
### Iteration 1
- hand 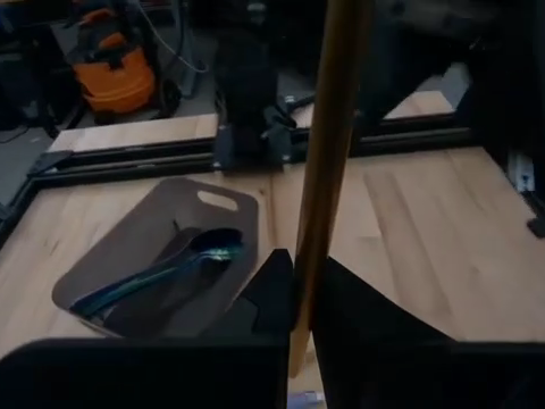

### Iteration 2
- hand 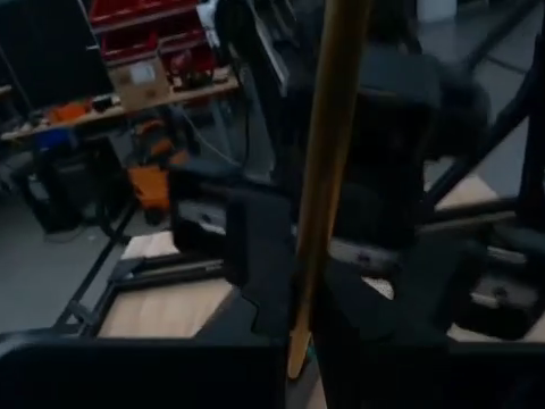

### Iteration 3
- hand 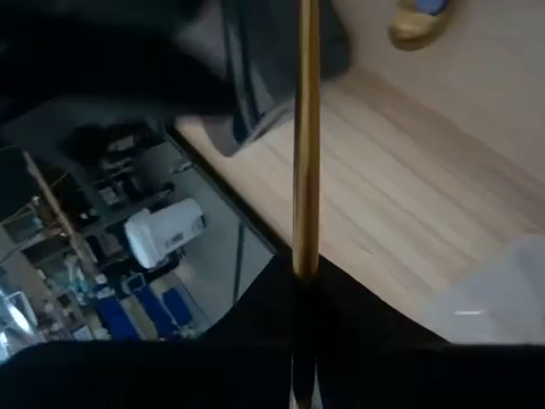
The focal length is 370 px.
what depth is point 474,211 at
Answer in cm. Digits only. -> 25.3
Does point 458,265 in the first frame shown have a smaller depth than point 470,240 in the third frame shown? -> no
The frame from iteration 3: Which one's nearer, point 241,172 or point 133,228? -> point 241,172
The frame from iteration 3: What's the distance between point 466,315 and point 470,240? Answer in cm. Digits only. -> 7.4
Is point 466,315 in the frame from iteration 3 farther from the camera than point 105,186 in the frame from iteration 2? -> no
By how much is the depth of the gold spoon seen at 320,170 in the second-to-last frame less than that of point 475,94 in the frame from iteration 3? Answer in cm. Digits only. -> 14.6
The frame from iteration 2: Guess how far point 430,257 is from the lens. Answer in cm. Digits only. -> 14.7
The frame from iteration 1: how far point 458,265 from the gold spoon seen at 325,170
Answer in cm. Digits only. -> 40.4
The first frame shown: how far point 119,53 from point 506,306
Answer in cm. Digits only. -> 241.1
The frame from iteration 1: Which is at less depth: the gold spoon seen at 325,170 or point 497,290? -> gold spoon seen at 325,170
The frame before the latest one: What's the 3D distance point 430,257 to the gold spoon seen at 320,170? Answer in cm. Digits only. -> 9.6
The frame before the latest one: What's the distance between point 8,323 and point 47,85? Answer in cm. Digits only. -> 284.1
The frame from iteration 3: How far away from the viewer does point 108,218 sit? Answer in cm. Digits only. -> 325.9
